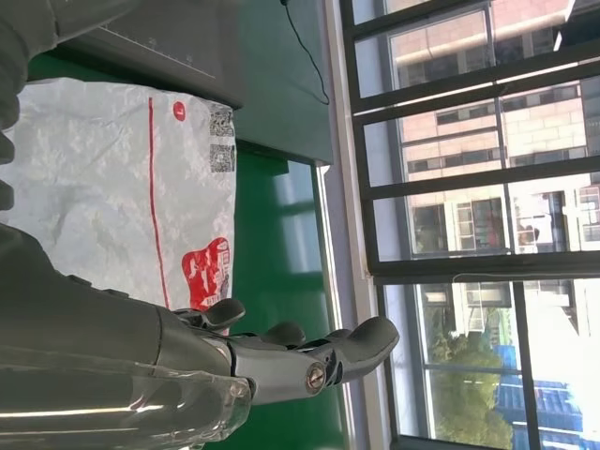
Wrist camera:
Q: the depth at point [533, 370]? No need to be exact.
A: About 2.9 m
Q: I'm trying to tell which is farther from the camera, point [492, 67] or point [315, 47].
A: Point [492, 67]
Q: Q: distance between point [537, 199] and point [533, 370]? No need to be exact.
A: About 1.2 m
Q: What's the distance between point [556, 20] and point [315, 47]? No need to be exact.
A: About 2.8 m
